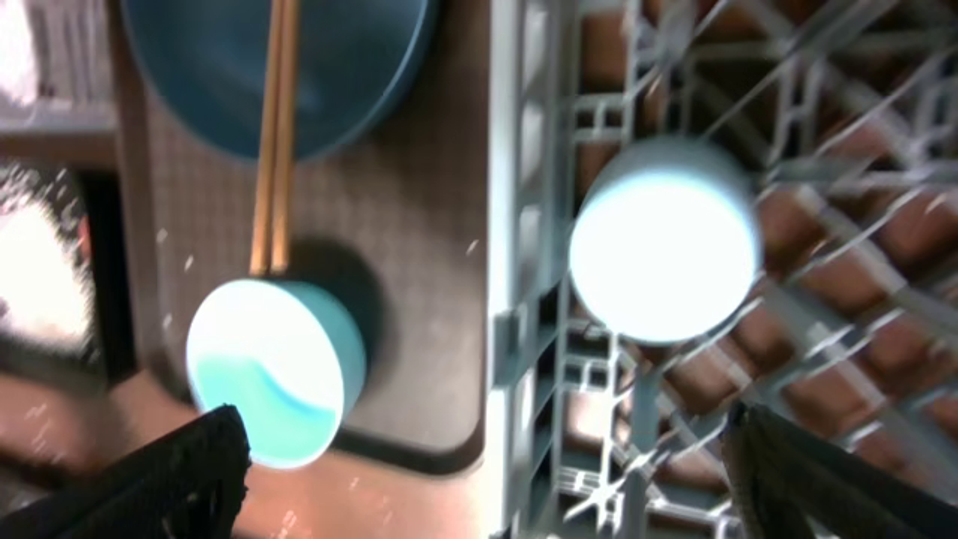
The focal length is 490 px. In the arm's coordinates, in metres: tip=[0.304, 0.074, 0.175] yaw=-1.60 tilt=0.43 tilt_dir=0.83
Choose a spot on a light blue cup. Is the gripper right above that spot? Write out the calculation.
Light blue cup: at (663, 238)
Where the gripper would land: (585, 285)
Error right in the picture ≈ 0.035 m
Error up in the picture ≈ 0.035 m
Picture right, in the arm's axes = (cos(yaw), sin(yaw)) = (cos(-1.60), sin(-1.60)) = (-0.029, -1.000)
Picture up, in the arm's axes = (-sin(yaw), cos(yaw)) = (1.000, -0.029)
Move = error right × picture right + error up × picture up = 0.035 × (-0.029, -1.000) + 0.035 × (1.000, -0.029) = (0.034, -0.036) m
New position = tip + move = (0.304, 0.074) + (0.034, -0.036) = (0.338, 0.038) m
Distance to move = √(0.034² + (-0.036)²) = 0.050 m
Lined up (within 0.02 m)? 0.050 ≥ 0.02, so no
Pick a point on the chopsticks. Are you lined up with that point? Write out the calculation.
Chopsticks: at (276, 135)
Where the gripper would land: (585, 285)
Error right in the picture ≈ -0.162 m
Error up in the picture ≈ 0.079 m
Picture right, in the arm's axes = (cos(yaw), sin(yaw)) = (cos(-1.60), sin(-1.60)) = (-0.029, -1.000)
Picture up, in the arm's axes = (-sin(yaw), cos(yaw)) = (1.000, -0.029)
Move = error right × picture right + error up × picture up = -0.162 × (-0.029, -1.000) + 0.079 × (1.000, -0.029) = (0.084, 0.160) m
New position = tip + move = (0.304, 0.074) + (0.084, 0.160) = (0.388, 0.234) m
Distance to move = √(0.084² + 0.160²) = 0.181 m
Lined up (within 0.02 m)? 0.181 ≥ 0.02, so no
